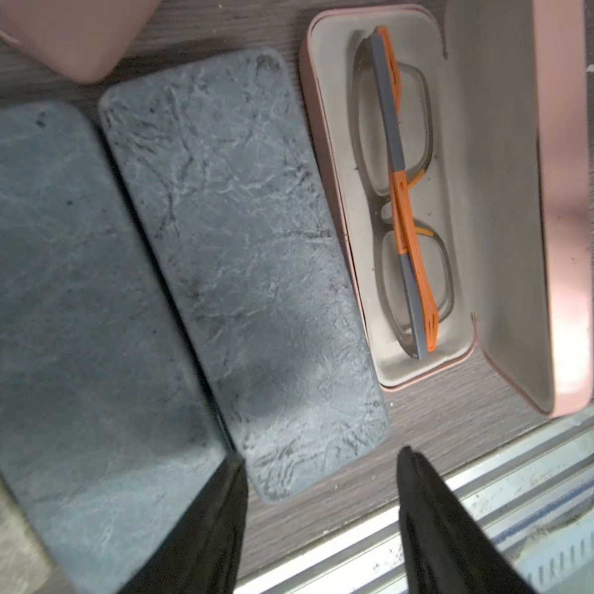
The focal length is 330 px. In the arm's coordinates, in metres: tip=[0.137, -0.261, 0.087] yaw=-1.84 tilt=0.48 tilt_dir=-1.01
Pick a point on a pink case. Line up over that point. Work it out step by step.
Pink case: at (76, 35)
Spot straight below the gripper: (285, 412)
Offset right in the image ≈ -0.058 m
Offset up in the image ≈ 0.113 m
Image right, in the arm's axes = (cos(yaw), sin(yaw)) = (cos(-1.84), sin(-1.84)) = (-0.266, -0.964)
Image up, in the arm's axes = (-sin(yaw), cos(yaw)) = (0.964, -0.266)
Move = offset right × image right + offset up × image up = -0.058 × (-0.266, -0.964) + 0.113 × (0.964, -0.266) = (0.124, 0.026) m
Goal = tip + move = (0.137, -0.261) + (0.124, 0.026) = (0.261, -0.235) m
Distance to move = √(0.124² + 0.026²) = 0.127 m
Already lined up (within 0.02 m)? 0.127 ≥ 0.02, so no
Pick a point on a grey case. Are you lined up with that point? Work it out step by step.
Grey case: at (205, 124)
Spot straight below the gripper: (285, 412)
Offset right in the image ≈ -0.026 m
Offset up in the image ≈ 0.098 m
Image right, in the arm's axes = (cos(yaw), sin(yaw)) = (cos(-1.84), sin(-1.84)) = (-0.266, -0.964)
Image up, in the arm's axes = (-sin(yaw), cos(yaw)) = (0.964, -0.266)
Move = offset right × image right + offset up × image up = -0.026 × (-0.266, -0.964) + 0.098 × (0.964, -0.266) = (0.101, -0.001) m
Goal = tip + move = (0.137, -0.261) + (0.101, -0.001) = (0.238, -0.262) m
Distance to move = √(0.101² + (-0.001)²) = 0.101 m
Lined up (within 0.02 m)? 0.101 ≥ 0.02, so no
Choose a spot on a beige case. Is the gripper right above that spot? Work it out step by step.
Beige case: at (512, 188)
Spot straight below the gripper: (285, 412)
Offset right in the image ≈ 0.075 m
Offset up in the image ≈ 0.079 m
Image right, in the arm's axes = (cos(yaw), sin(yaw)) = (cos(-1.84), sin(-1.84)) = (-0.266, -0.964)
Image up, in the arm's axes = (-sin(yaw), cos(yaw)) = (0.964, -0.266)
Move = offset right × image right + offset up × image up = 0.075 × (-0.266, -0.964) + 0.079 × (0.964, -0.266) = (0.056, -0.093) m
Goal = tip + move = (0.137, -0.261) + (0.056, -0.093) = (0.193, -0.354) m
Distance to move = √(0.056² + (-0.093)²) = 0.109 m
Lined up (within 0.02 m)? 0.109 ≥ 0.02, so no
